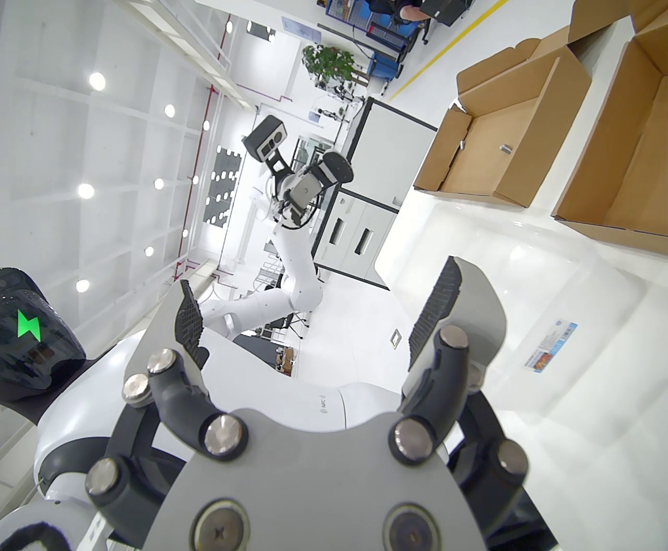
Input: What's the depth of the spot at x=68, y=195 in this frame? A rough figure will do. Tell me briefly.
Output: Roughly 10 feet.
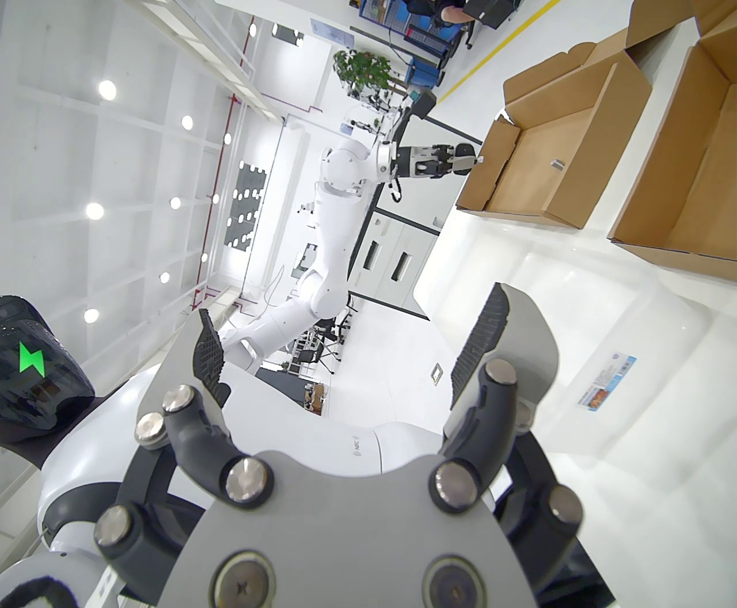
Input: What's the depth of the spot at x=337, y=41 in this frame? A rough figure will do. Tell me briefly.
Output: Roughly 14 feet.
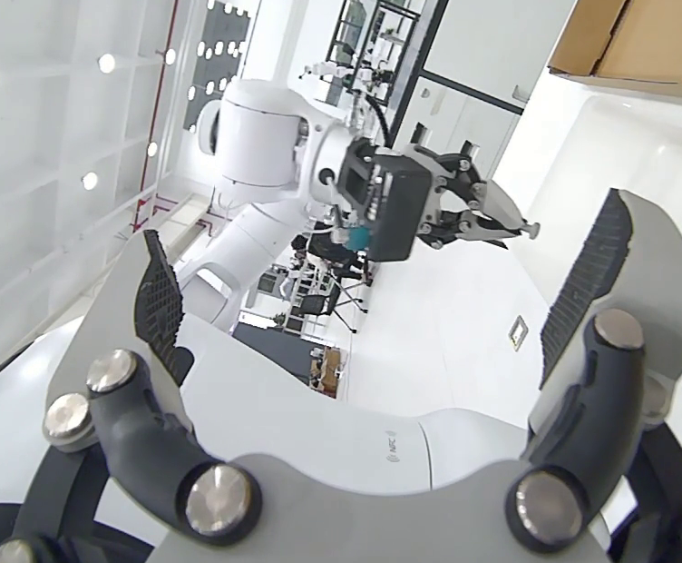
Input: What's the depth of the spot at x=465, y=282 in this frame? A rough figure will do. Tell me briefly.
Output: Roughly 9 feet.
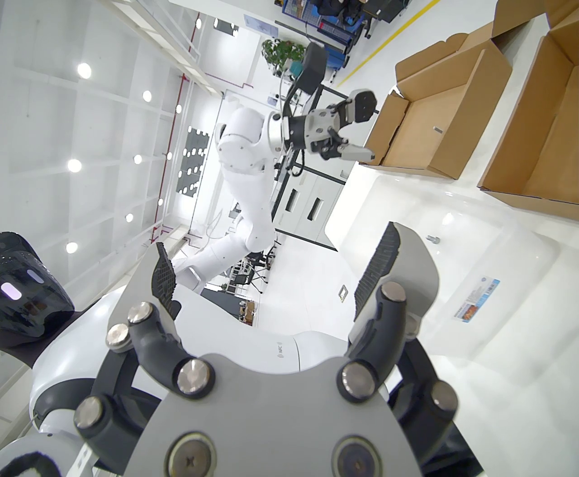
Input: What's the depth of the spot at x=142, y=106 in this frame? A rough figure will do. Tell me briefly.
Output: Roughly 13 feet.
